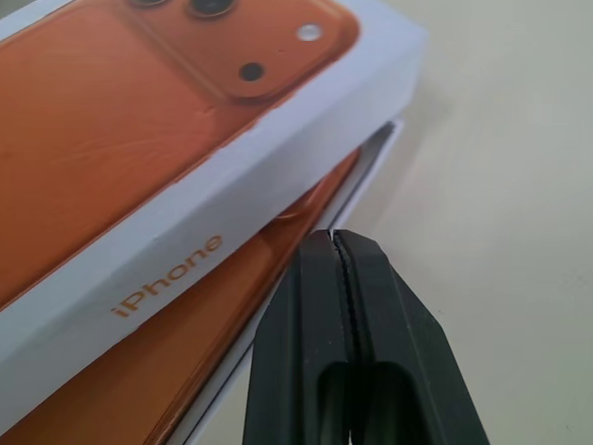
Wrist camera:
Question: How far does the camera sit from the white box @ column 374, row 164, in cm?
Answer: 11.6 cm

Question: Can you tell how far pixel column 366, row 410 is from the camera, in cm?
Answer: 6.1 cm

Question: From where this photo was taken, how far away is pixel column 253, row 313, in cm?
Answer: 9.8 cm

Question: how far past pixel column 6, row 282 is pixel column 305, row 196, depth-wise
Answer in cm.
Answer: 2.9 cm

